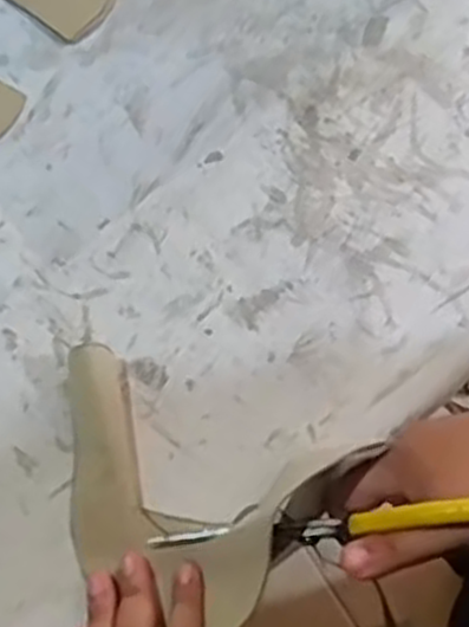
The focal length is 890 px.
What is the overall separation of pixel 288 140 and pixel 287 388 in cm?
16.7

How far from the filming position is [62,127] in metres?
0.592

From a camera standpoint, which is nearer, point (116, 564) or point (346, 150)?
point (116, 564)

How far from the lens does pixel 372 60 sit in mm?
610

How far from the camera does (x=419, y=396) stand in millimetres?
544

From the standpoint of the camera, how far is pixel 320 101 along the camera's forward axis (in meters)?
0.600

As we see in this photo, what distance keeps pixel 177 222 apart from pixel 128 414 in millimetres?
124

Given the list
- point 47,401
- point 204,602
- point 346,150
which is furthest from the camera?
point 346,150

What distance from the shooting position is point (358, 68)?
24.01 inches

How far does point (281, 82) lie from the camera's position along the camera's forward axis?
60.5 centimetres

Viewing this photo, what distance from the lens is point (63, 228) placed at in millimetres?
570

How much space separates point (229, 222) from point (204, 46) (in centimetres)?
13.8

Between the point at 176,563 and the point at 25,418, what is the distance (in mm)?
120

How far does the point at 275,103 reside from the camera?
0.598 meters

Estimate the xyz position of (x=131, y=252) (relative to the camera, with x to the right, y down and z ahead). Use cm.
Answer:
(-6.5, -3.9, 56.7)

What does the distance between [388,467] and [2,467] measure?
8.54 inches

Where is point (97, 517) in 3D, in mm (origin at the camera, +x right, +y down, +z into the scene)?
(-75, 109, 512)

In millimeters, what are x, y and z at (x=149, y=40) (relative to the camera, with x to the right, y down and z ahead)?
(-61, -194, 614)

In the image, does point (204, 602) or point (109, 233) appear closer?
point (204, 602)

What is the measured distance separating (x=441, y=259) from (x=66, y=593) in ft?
0.966

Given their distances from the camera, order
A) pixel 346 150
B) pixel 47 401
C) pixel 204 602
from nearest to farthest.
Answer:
pixel 204 602 < pixel 47 401 < pixel 346 150

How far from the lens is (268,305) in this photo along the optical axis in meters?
0.559

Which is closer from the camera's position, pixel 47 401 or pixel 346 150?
pixel 47 401
